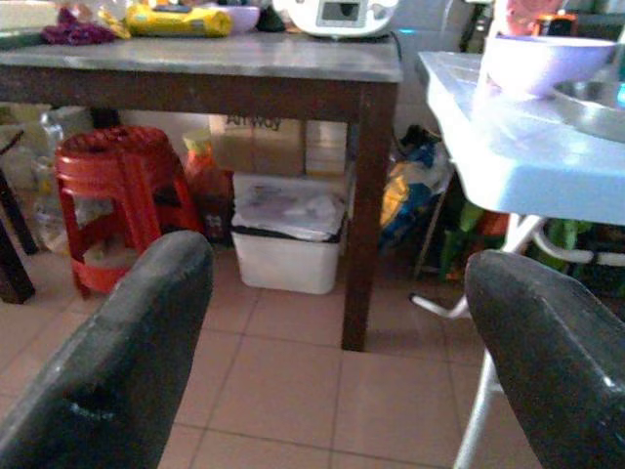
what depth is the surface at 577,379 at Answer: about 2.5 in
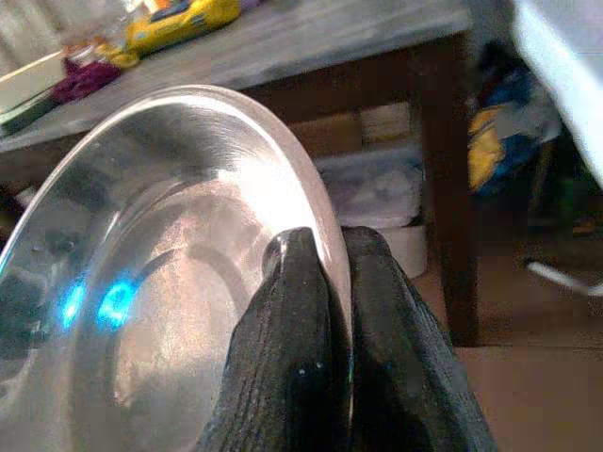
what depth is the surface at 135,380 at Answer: about 5.7 in
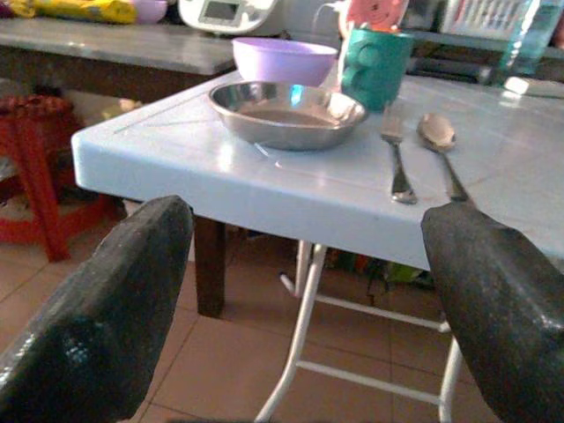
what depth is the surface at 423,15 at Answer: about 32.4 in
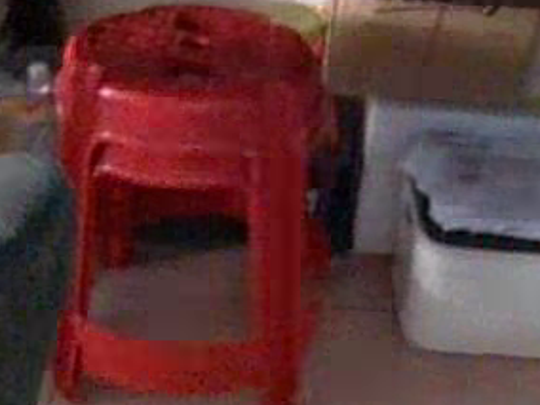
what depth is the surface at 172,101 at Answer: about 30.9 in
